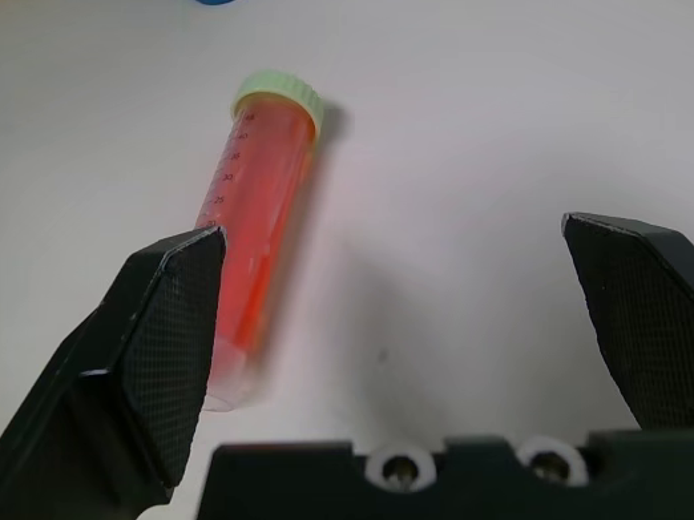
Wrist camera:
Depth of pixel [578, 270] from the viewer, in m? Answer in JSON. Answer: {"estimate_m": 0.098}
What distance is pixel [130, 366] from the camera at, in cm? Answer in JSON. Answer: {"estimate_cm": 6.2}
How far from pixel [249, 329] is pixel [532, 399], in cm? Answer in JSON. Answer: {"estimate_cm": 8.3}
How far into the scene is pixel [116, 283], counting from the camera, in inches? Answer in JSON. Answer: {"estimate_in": 2.8}
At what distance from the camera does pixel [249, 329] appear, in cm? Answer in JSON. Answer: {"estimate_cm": 16.0}
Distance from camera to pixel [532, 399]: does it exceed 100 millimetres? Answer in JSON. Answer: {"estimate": true}
